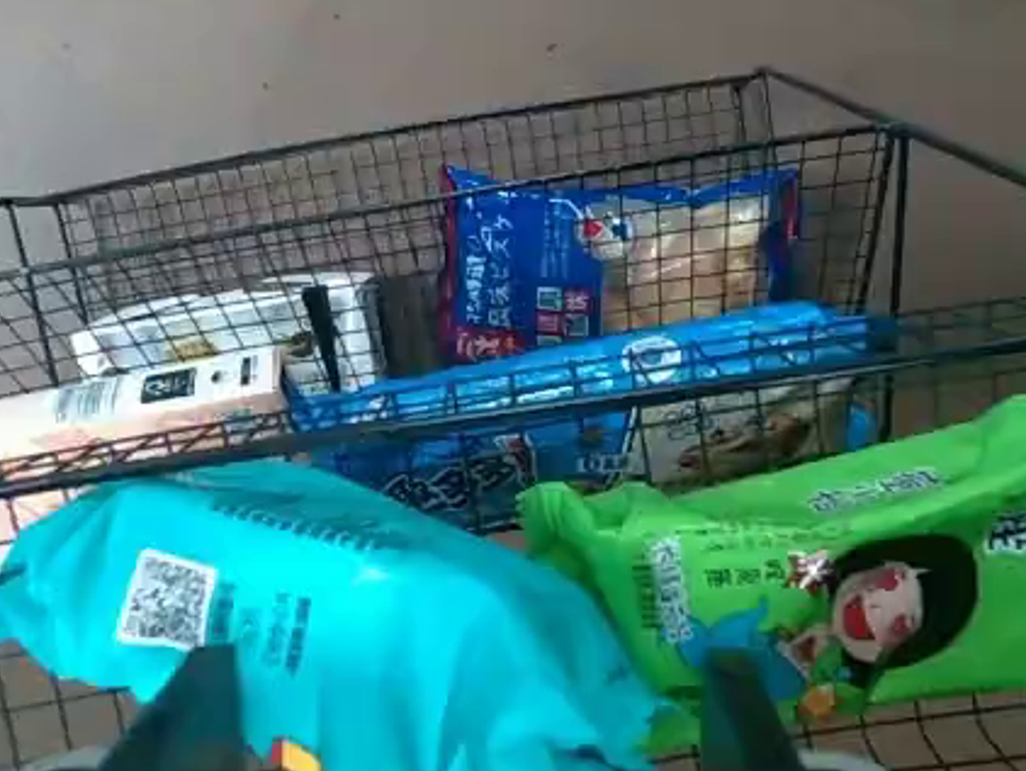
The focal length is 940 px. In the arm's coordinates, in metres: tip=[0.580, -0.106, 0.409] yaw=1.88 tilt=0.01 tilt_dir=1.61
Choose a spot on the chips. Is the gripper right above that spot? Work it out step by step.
Chips: pixel (331, 640)
Going straight down, the gripper lands at: (477, 669)
Offset right in the picture ≈ -0.023 m
Offset up in the picture ≈ 0.007 m
Picture right, in the arm's axes = (cos(yaw), sin(yaw)) = (cos(1.88), sin(1.88)) = (-0.304, 0.953)
Picture up, in the arm's axes = (-sin(yaw), cos(yaw)) = (-0.953, -0.304)
Move = offset right · picture right + offset up · picture up = -0.023 · (-0.304, 0.953) + 0.007 · (-0.953, -0.304) = (0.000, -0.024) m
Target = tip + move = (0.580, -0.106) + (0.000, -0.024) = (0.580, -0.130) m
Length of the move = √(0.000² + (-0.024)²) = 0.024 m
Lined up (within 0.02 m)? 0.024 ≥ 0.02, so no
